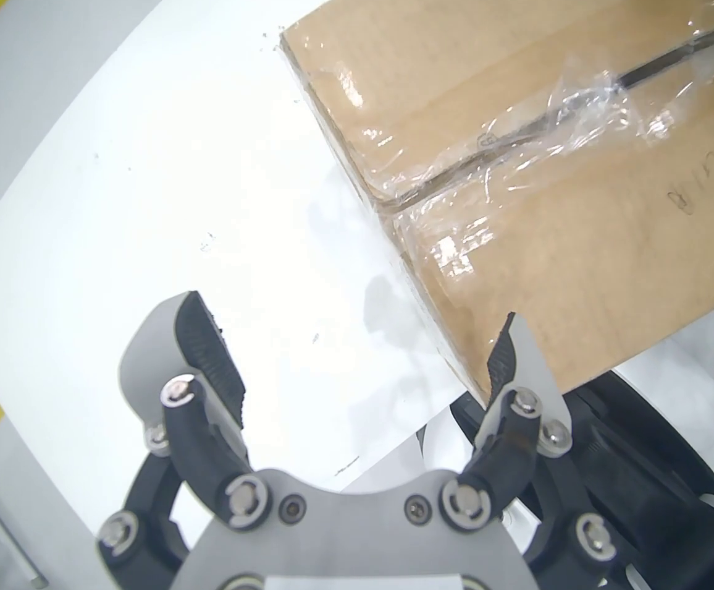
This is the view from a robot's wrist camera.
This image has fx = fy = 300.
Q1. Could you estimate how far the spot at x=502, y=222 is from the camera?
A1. It's 14.7 cm away.

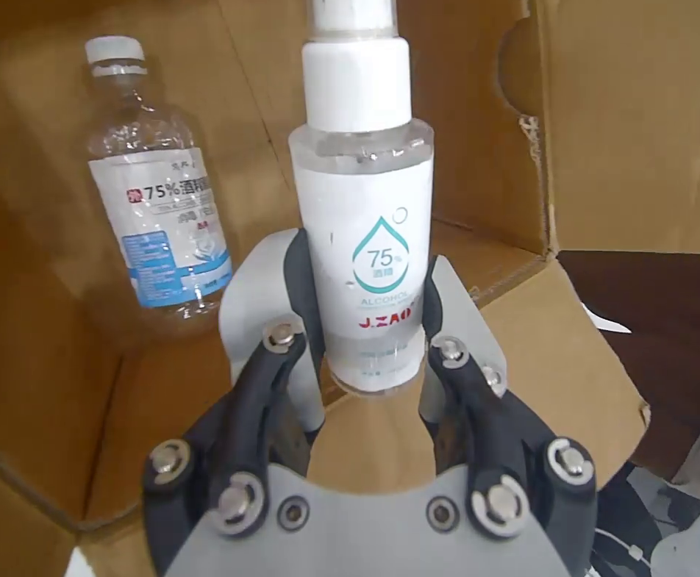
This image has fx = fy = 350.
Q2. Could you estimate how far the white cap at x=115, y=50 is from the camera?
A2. It's 19.1 cm away.

